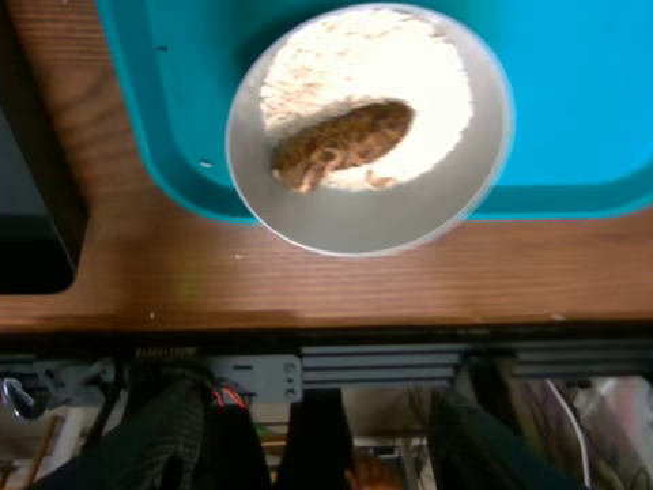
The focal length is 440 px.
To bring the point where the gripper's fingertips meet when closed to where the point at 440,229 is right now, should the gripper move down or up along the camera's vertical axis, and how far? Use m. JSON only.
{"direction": "up", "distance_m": 0.042}

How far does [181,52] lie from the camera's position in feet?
0.660

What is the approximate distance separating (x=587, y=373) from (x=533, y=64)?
0.289 meters

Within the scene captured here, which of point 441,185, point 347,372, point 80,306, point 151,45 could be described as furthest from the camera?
point 347,372

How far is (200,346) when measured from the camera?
33.5 centimetres

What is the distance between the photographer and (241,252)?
29.3cm

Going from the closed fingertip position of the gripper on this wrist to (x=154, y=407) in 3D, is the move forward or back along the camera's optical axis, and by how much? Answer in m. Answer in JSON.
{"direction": "back", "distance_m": 0.018}

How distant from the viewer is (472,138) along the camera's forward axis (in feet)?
0.683

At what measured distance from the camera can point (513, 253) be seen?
0.306 m

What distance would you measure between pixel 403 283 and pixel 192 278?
0.150m

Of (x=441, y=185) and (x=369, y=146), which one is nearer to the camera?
(x=369, y=146)

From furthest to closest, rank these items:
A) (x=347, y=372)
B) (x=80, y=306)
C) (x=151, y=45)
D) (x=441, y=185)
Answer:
(x=347, y=372) > (x=80, y=306) > (x=441, y=185) > (x=151, y=45)

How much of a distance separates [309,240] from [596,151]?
17.0cm

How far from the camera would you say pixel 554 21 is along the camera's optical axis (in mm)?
201

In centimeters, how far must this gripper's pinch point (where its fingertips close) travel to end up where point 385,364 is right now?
27.6

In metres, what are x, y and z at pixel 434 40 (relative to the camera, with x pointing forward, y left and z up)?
(0.182, -0.044, 0.084)

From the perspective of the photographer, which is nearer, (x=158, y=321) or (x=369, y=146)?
(x=369, y=146)

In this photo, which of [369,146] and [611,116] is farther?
[611,116]

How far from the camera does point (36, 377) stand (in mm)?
329

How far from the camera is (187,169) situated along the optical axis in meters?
0.239

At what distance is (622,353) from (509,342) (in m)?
0.103

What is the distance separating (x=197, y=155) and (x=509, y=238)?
8.08 inches

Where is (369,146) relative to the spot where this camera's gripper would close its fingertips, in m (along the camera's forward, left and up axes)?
(0.107, -0.023, 0.079)

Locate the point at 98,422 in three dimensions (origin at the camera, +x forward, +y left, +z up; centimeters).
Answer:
(29.7, 15.6, -12.2)

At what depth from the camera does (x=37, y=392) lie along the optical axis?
13.41 inches

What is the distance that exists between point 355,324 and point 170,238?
0.156m

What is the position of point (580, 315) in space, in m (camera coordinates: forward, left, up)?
(0.358, -0.204, -0.056)
